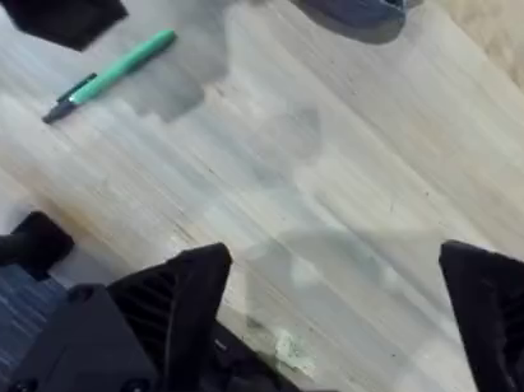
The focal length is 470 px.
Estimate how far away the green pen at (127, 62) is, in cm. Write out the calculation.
True size ~ 14.5 cm
Edges: (42, 119), (174, 31)
Size in pixels = sqrt((174 - 42)**2 + (119 - 31)**2) = 159 px
Depth = focal length * true size / size in pixels = 470 * 14.5 / 159 = 42.9 cm
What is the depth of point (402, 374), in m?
0.48
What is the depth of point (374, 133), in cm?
46.4
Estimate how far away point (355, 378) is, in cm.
47.6
